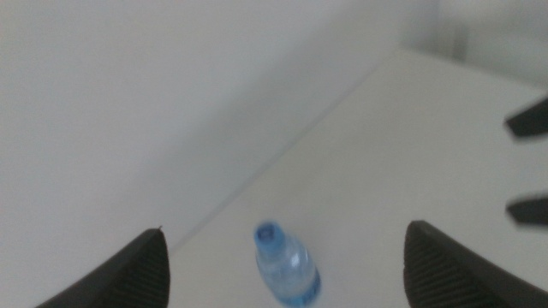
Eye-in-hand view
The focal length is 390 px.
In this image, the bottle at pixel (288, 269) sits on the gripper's right.
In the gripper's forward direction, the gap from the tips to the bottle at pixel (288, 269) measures 258 millimetres.
